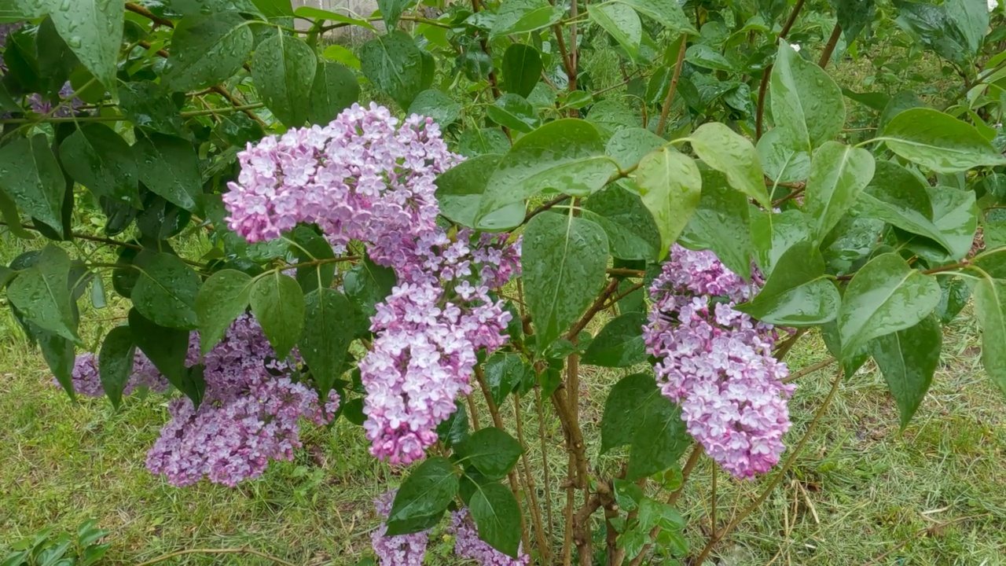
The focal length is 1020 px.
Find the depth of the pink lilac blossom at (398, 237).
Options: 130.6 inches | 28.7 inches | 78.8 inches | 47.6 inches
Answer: 28.7 inches
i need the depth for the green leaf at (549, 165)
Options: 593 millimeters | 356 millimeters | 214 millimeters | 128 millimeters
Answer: 593 millimeters
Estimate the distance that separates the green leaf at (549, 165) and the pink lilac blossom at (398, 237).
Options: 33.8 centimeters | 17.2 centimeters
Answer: 17.2 centimeters
